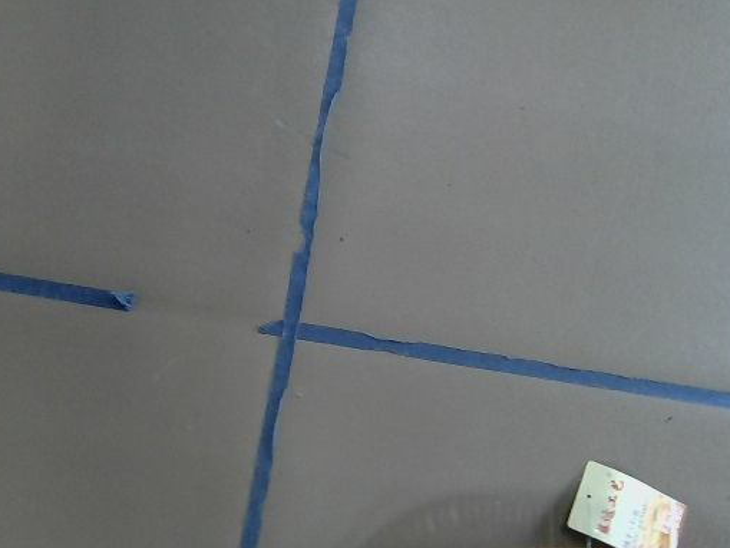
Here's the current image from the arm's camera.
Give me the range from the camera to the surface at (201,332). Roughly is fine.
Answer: Roughly 0.37 meters
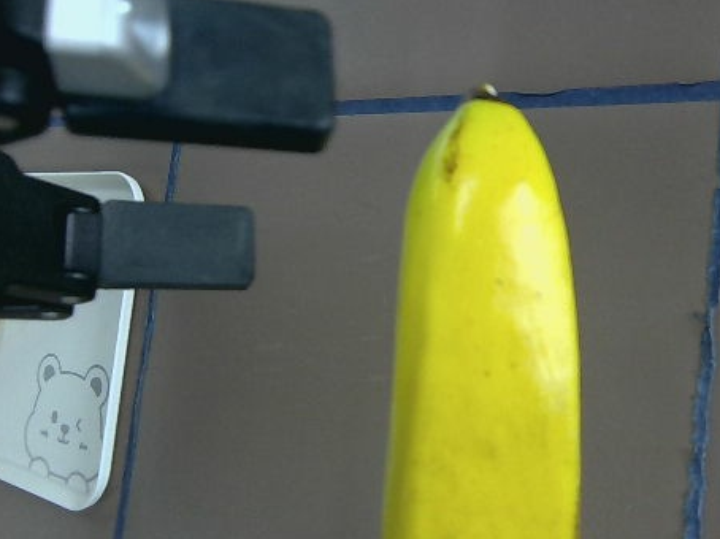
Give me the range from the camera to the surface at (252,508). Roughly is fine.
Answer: Roughly 0.49 meters
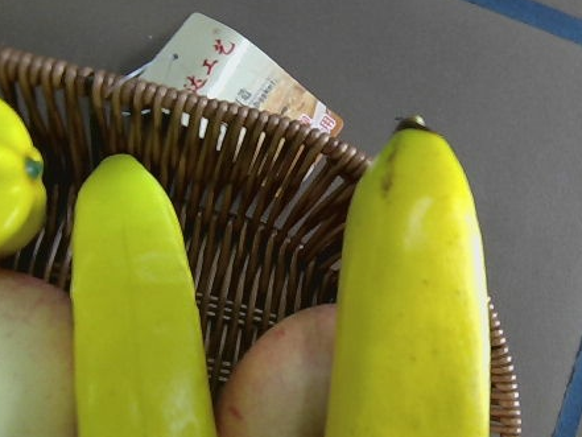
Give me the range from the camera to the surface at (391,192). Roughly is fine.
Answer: Roughly 0.14 meters
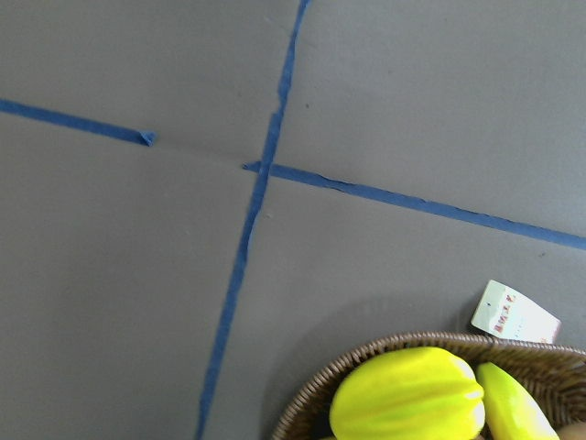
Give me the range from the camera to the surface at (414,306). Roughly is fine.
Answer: Roughly 0.35 meters
